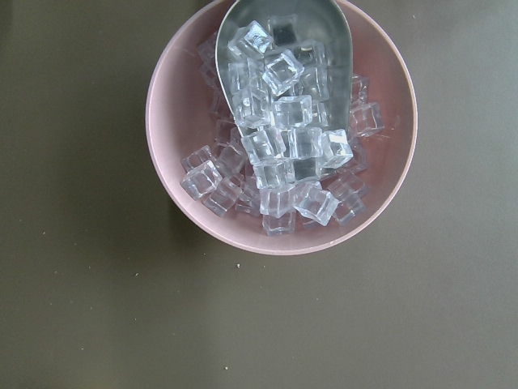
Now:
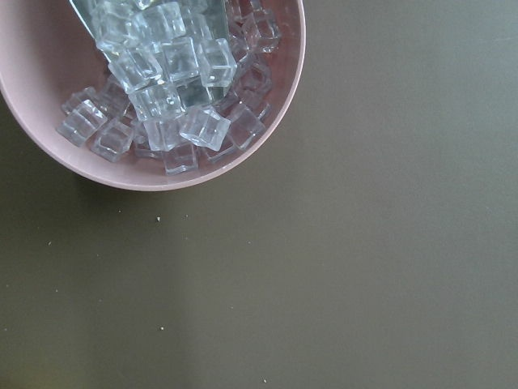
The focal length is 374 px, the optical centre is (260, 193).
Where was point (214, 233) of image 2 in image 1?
[286, 286]
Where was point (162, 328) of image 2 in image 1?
[226, 368]
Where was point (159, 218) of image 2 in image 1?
[238, 265]
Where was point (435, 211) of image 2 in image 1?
[491, 293]
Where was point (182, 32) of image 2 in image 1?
[310, 120]
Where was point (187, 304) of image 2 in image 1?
[252, 349]
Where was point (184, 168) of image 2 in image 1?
[280, 229]
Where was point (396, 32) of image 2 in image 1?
[473, 128]
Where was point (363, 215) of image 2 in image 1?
[425, 289]
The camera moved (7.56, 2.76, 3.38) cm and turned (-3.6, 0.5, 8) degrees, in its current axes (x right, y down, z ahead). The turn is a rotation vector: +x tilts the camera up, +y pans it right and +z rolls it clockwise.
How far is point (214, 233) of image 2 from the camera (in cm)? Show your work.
Match in image 1: (286, 286)
Lens distortion: small
Without the rotation = (286, 286) rotated by (3.6, -0.5, -8) degrees = (293, 257)
Shift in x = 293 - 214 = 79 px
Pixels from centre = 293 - 260 = 33 px
Depth = (focal length · move right - pixels from centre · move ahead) / shift = (374 · 7.56 - 33 · 3.38) / 79 = (2827.44 - 111.54) / 79 = 2715.9 / 79 = 34.4 cm
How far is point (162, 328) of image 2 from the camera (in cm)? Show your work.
Match in image 1: (226, 368)
Lens distortion: small
Without the rotation = (226, 368) rotated by (3.6, -0.5, -8) degrees = (246, 343)
Shift in x = 246 - 162 = 84 px
Pixels from centre = 246 - 260 = -14 px
Depth = (focal length · move right - pixels from centre · move ahead) / shift = (374 · 7.56 - (-14) · 3.38) / 84 = (2827.44 - (-47.32)) / 84 = 2874.76 / 84 = 34.2 cm
